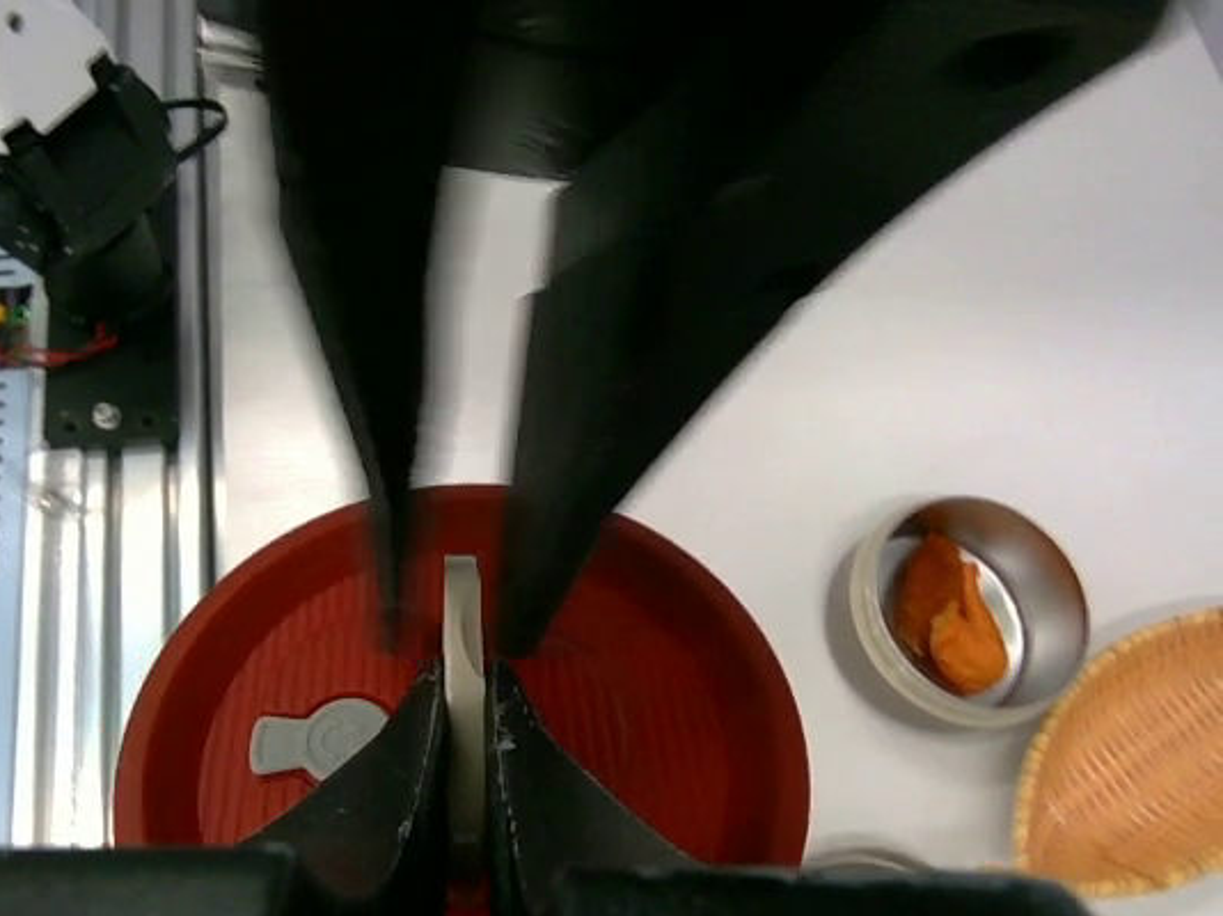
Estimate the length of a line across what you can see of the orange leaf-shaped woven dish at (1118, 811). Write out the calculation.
True size ~ 12.3 cm
Edge pixels: (1118, 644), (1118, 894)
Size in pixels = 894 - 644 = 250 px
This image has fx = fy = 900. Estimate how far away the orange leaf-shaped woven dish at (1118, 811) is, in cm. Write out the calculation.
Depth = focal length * true size / size in pixels = 900 * 12.3 / 250 = 44.3 cm
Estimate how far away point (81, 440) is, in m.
0.467
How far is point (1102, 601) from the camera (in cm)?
48.9
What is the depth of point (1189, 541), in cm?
50.6
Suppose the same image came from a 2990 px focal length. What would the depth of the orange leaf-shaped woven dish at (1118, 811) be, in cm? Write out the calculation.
Depth = focal length * true size / size in pixels = 2990 * 12.3 / 250 = 147.1 cm
